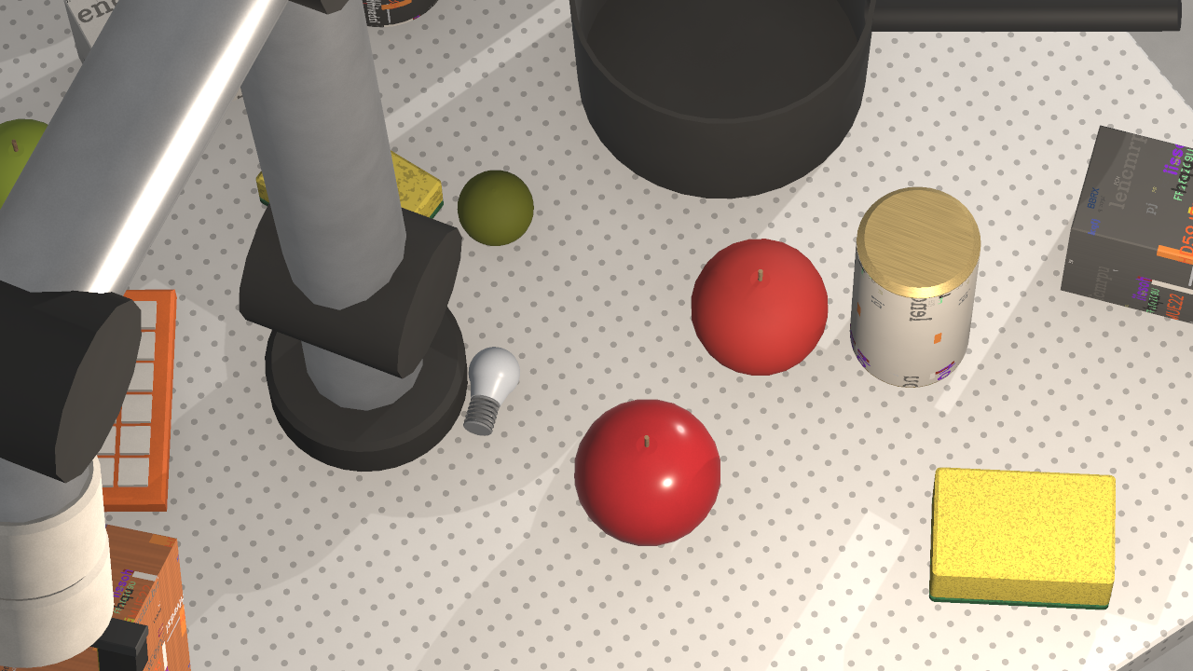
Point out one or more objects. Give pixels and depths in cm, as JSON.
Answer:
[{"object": "can", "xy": [913, 286], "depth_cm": 232.1}, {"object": "sponge", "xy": [1022, 538], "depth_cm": 234.6}]

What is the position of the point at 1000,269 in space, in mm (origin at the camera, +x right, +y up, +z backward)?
(226, 37, -2459)

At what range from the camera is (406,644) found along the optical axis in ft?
7.78

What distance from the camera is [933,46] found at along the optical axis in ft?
8.27

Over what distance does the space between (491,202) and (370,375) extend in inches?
5.55

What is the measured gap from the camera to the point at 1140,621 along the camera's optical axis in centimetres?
236.8

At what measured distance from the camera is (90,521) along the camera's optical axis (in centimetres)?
194.5

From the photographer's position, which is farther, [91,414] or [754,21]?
[754,21]

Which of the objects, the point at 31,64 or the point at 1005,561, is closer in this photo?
the point at 1005,561

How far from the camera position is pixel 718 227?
2474mm

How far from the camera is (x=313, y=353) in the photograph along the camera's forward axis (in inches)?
92.49

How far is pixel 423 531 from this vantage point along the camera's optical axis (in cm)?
239.9

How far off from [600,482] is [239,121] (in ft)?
1.09

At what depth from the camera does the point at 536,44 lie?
2.53 metres

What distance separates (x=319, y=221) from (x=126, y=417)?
28.7cm

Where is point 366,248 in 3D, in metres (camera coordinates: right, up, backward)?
(-0.116, 0.044, -2.217)

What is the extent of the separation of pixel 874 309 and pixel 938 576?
0.15 meters

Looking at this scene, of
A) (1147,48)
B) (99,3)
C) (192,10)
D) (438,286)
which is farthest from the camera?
(1147,48)
